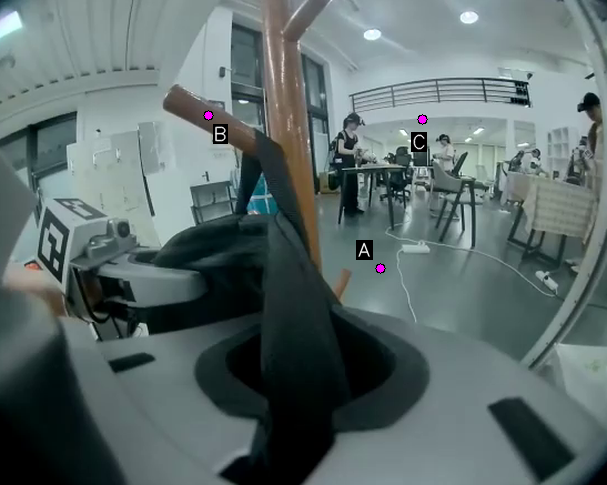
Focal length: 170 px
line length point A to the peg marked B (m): 1.30
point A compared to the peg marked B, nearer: peg marked B
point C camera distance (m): 3.43
